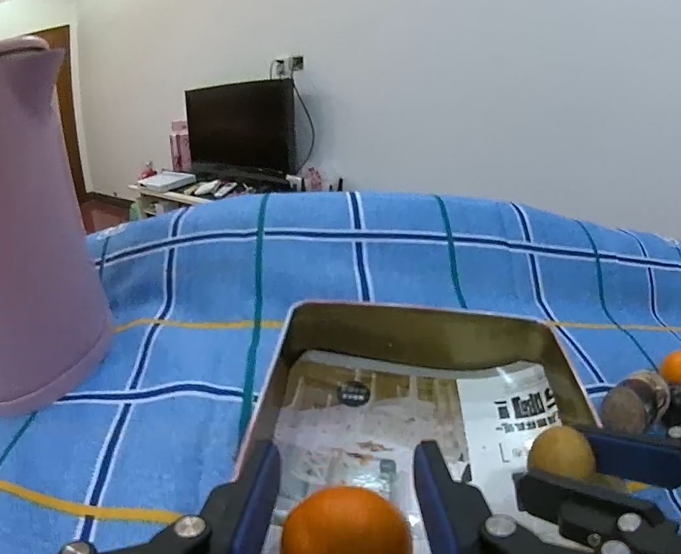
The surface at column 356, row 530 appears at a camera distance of 0.082 meters.
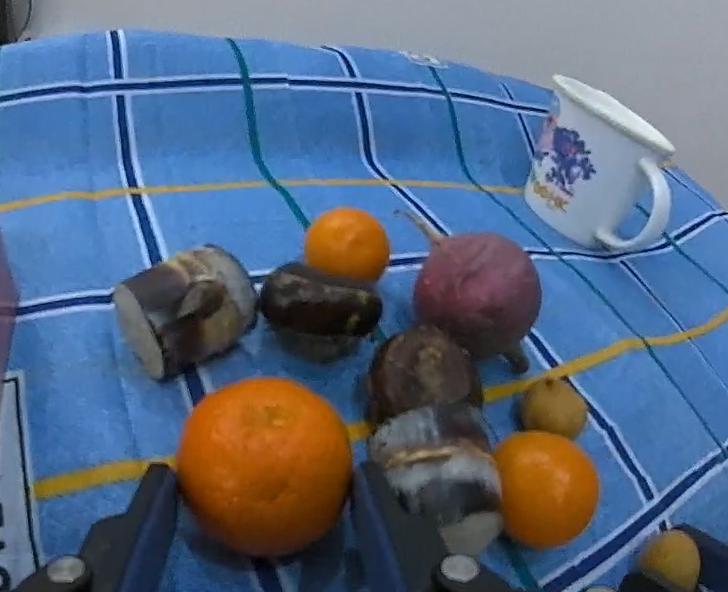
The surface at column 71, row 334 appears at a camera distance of 0.154 meters.
